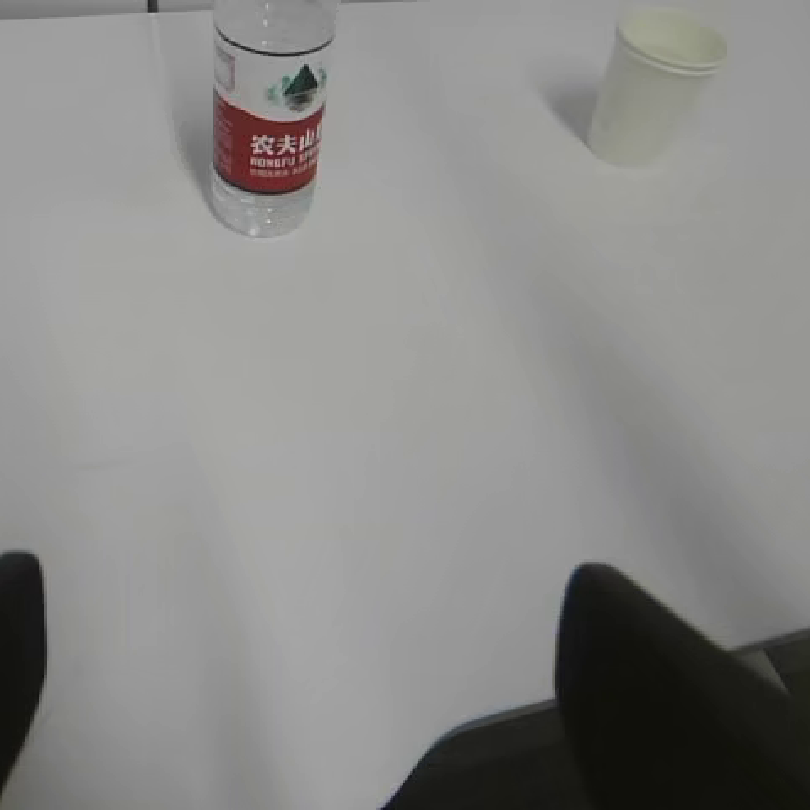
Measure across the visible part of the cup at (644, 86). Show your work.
Actual size ≈ 5.8 cm
Endpoints: (609, 62), (685, 113)
Size in pixels = √((685 − 609)² + (113 − 62)²) = 92 px
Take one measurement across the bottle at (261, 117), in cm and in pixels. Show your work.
Actual size ≈ 5.8 cm
Endpoints: (215, 117), (321, 118)
Size in pixels = √((321 − 215)² + (118 − 117)²) = 106 px
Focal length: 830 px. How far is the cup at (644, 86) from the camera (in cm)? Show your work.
Distance from the camera = focal length × actual size / size in pixels = 830 × 5.8 / 92 = 52.3 cm
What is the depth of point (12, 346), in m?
0.428
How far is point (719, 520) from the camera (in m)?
0.395
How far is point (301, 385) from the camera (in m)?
0.427
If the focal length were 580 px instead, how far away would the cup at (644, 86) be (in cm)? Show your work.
Distance from the camera = focal length × actual size / size in pixels = 580 × 5.8 / 92 = 36.6 cm
